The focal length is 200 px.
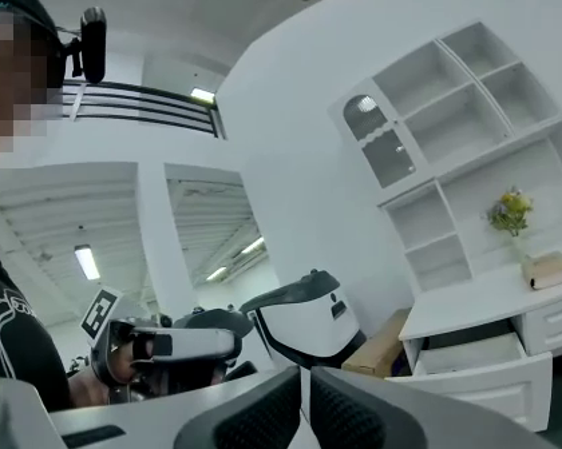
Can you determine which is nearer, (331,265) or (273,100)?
(331,265)

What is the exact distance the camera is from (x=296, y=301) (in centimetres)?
94.8

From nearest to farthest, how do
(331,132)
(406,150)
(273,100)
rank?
(406,150), (331,132), (273,100)

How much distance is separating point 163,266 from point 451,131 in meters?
1.98

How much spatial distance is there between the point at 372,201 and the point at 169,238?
4.735 feet

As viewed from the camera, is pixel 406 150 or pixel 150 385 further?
pixel 406 150

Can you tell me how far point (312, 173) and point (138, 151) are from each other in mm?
1489

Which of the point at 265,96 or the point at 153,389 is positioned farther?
the point at 265,96

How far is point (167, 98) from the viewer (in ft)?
8.18

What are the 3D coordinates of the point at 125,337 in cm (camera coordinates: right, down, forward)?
(-16.0, 10.4, 15.7)

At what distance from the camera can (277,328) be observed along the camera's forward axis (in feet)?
3.01

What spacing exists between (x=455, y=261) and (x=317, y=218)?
98.7cm

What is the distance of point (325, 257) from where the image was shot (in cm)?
149.4

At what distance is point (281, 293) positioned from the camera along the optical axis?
39.84 inches

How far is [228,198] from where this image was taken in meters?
3.09

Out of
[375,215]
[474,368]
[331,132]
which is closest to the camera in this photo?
[474,368]

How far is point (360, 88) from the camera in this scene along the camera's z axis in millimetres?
1028

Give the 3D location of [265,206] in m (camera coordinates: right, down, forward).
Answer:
(-0.148, -0.175, 1.964)

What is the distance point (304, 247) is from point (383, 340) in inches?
39.00

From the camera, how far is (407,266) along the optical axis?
869mm

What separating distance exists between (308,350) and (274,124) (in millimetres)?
1871

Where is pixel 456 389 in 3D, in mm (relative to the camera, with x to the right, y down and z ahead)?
(394, 354, 253)

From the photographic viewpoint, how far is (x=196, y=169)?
76.54 inches
